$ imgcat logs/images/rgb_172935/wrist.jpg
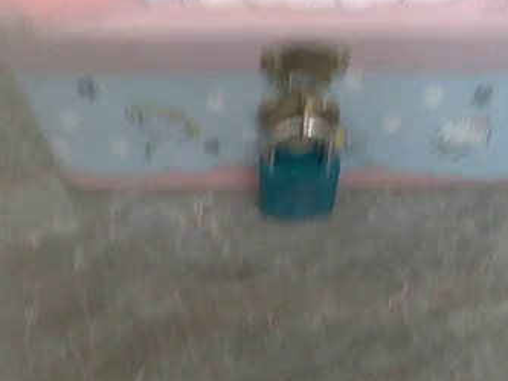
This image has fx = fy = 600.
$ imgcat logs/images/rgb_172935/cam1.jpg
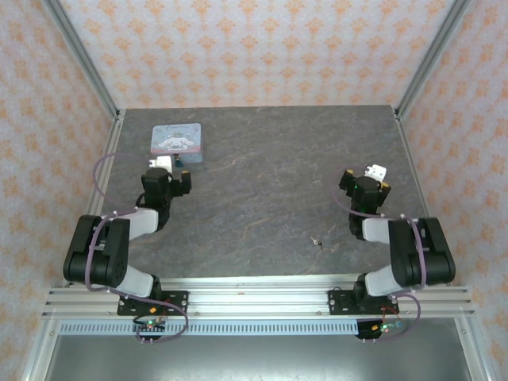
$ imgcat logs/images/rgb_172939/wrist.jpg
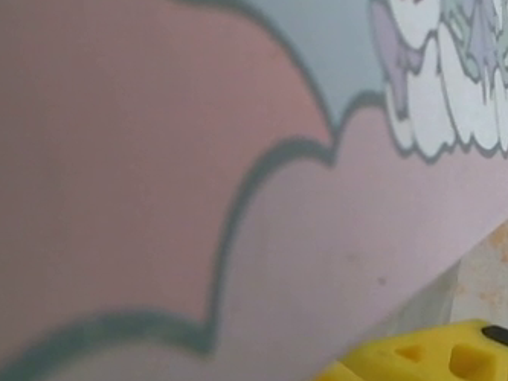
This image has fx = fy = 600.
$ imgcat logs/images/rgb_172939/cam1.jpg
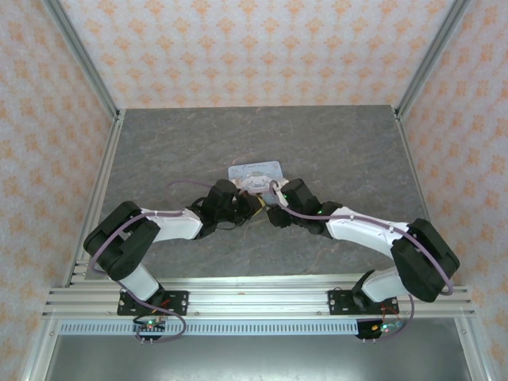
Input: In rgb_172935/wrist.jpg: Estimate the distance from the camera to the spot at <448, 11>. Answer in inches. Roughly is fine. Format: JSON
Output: {"estimate_in": 6}
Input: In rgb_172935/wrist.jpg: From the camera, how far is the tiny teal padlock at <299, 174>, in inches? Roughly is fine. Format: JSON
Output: {"estimate_in": 7}
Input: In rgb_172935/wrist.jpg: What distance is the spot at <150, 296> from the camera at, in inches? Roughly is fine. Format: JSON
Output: {"estimate_in": 7}
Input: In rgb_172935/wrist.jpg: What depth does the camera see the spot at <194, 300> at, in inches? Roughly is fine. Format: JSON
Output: {"estimate_in": 7}
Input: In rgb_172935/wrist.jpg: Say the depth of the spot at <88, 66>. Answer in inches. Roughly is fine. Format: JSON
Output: {"estimate_in": 6}
